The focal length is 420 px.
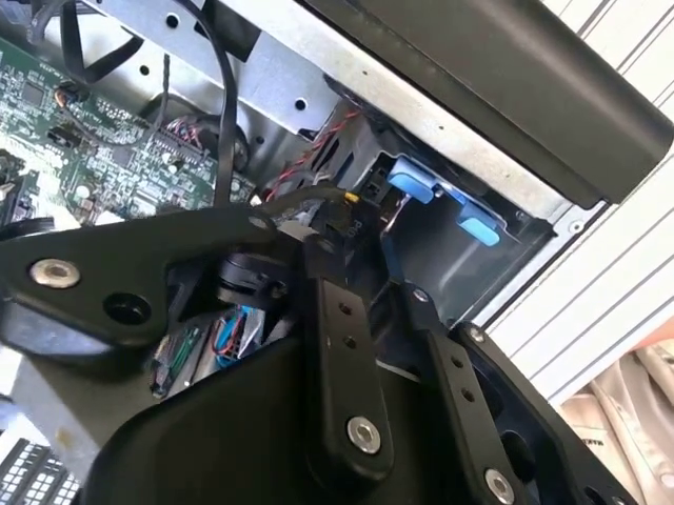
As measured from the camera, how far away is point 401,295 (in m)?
0.119

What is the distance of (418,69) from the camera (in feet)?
0.381

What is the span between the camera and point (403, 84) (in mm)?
118

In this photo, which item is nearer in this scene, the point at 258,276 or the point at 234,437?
the point at 234,437

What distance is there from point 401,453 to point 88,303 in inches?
2.25

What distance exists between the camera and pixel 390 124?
14.9 cm

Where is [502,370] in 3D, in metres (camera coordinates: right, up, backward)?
(0.042, -0.030, -0.105)

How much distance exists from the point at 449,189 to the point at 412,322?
2.58 inches

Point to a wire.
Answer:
(339, 220)

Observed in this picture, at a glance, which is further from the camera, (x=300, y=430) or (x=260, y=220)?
(x=260, y=220)

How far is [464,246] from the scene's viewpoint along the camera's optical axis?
0.200 metres

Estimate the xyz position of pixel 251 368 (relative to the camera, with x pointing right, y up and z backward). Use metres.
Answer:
(-0.015, -0.021, -0.075)

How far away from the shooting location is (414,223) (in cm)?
25.0

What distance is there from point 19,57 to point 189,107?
0.097 m

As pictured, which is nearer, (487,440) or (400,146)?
(487,440)

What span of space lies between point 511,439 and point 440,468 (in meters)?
0.034

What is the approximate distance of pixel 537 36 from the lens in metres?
0.115

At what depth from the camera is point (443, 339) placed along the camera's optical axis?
0.100 meters
